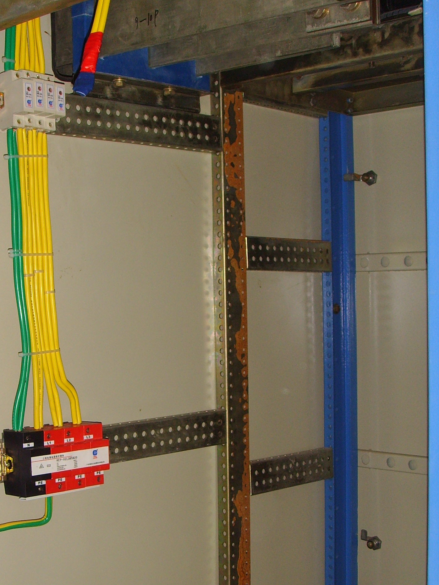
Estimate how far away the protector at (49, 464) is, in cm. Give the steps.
Endpoints: (5, 469), (109, 457)
Real span ~ 15.1 cm
Span in the image = sqrt((109 - 5)**2 + (469 - 457)**2) = 105 px
Focal length ~ 1000 px
Depth = focal length * real span / span in the image = 1000 * 15.1 / 105 = 143.8 cm
